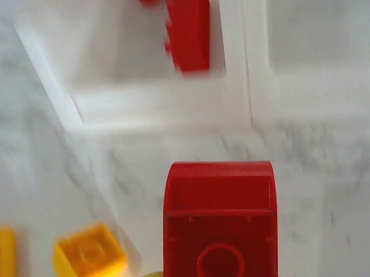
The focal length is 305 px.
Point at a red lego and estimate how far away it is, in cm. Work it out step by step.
Location: (220, 259)
Edges: (164, 260), (277, 260)
Span in the image = 277 - 164 = 113 px
Real span: about 3.1 cm
Depth = focal length * real span / span in the image = 305 * 3.1 / 113 = 8.4 cm
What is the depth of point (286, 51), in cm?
20.8
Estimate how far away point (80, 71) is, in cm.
19.4
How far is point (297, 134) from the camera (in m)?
0.194
